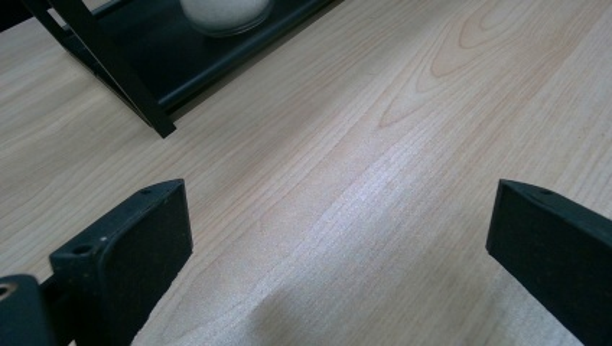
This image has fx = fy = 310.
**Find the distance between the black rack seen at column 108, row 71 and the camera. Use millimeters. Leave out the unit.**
149

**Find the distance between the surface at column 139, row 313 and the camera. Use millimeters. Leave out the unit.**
67

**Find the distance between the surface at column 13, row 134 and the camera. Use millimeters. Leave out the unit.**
219

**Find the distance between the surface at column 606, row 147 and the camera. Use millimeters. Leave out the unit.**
123

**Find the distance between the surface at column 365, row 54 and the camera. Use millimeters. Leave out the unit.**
194

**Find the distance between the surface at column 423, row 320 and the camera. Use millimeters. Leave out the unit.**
100

